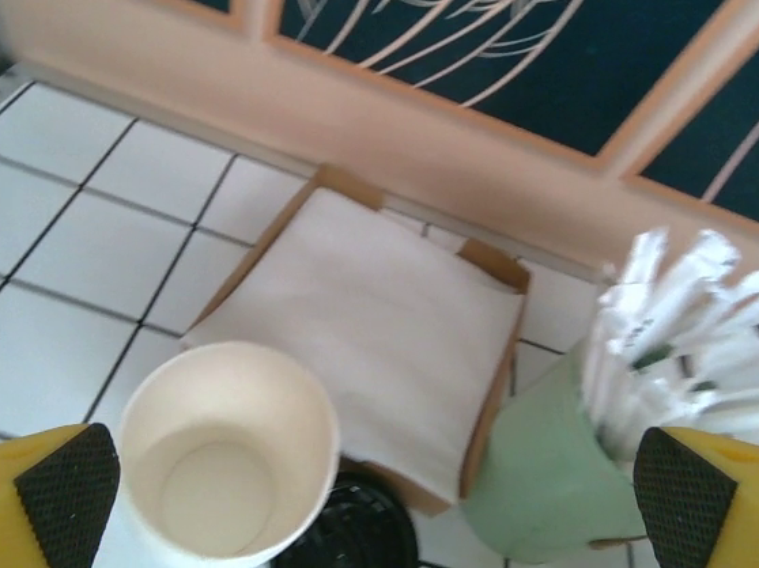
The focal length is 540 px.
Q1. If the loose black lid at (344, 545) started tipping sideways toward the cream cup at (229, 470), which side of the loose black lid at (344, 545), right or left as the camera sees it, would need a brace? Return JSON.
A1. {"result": "left"}

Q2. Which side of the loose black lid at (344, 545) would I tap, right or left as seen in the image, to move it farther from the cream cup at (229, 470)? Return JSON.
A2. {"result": "left"}

